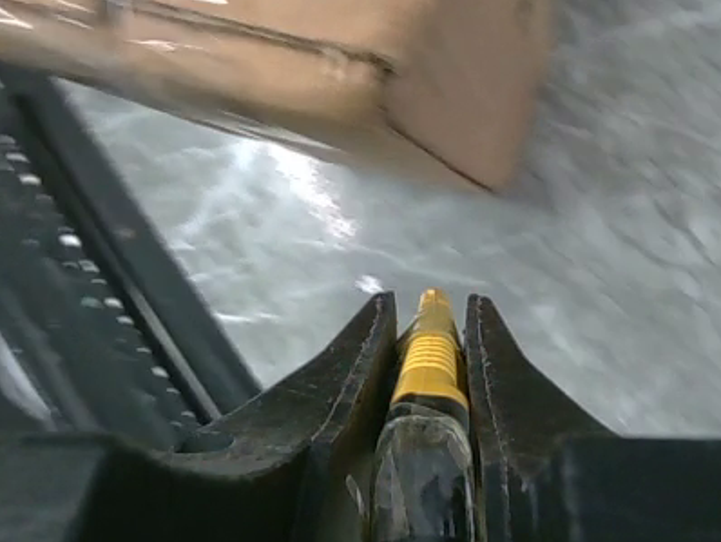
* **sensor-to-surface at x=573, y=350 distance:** 31.0 cm
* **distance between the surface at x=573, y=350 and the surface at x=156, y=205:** 21.1 cm
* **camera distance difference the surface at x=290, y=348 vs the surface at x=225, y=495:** 30.1 cm
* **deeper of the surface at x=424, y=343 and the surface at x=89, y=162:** the surface at x=89, y=162
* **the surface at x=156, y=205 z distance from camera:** 36.2 cm
